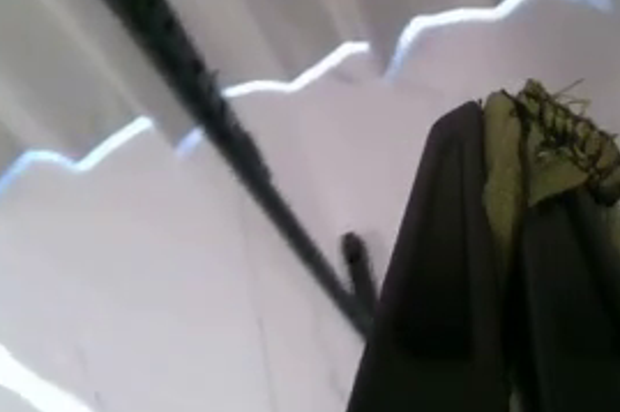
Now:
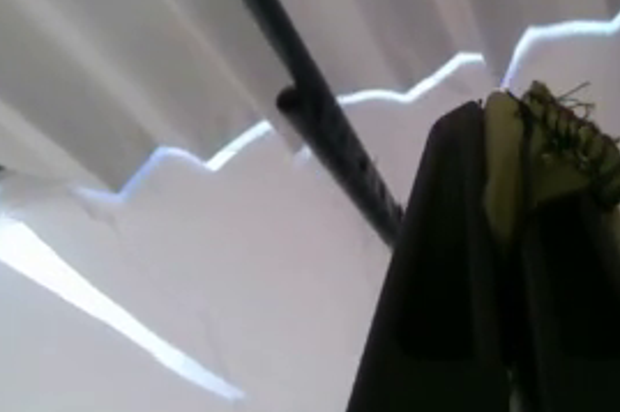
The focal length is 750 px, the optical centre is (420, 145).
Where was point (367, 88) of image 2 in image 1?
[252, 80]
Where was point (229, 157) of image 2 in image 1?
[102, 157]
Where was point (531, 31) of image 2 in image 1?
[417, 19]
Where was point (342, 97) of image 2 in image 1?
[226, 90]
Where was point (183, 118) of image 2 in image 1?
[52, 116]
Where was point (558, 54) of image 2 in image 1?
[446, 42]
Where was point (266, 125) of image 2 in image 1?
[144, 121]
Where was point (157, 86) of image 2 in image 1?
[19, 77]
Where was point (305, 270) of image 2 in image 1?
[182, 268]
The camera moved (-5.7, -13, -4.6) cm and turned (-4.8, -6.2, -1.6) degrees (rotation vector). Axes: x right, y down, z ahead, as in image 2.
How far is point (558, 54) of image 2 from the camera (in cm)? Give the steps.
Match in image 1: (446, 42)
Lens distortion: small
Without the rotation = (446, 42) rotated by (4.8, 6.2, 1.6) degrees = (533, -22)
Shift in y = -22 − 54 = -76 px
Pixels from centre = -22 − 145 = -167 px
Depth = (focal length × move down − pixels from centre × move ahead) / shift = (750 × (-13) − (-167) × (-4.6)) / (-76) = (-9750 − 768.2) / (-76) = -10518.2 / (-76) = 138.4 cm
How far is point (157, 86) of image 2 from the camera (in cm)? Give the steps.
Match in image 1: (19, 77)
Lens distortion: small
Without the rotation = (19, 77) rotated by (4.8, 6.2, 1.6) degrees = (117, 8)
Shift in y = 8 − 86 = -78 px
Pixels from centre = 8 − 145 = -137 px
Depth = (focal length × move down − pixels from centre × move ahead) / shift = (750 × (-13) − (-137) × (-4.6)) / (-78) = (-9750 − 630.2) / (-78) = -10380.2 / (-78) = 133.1 cm
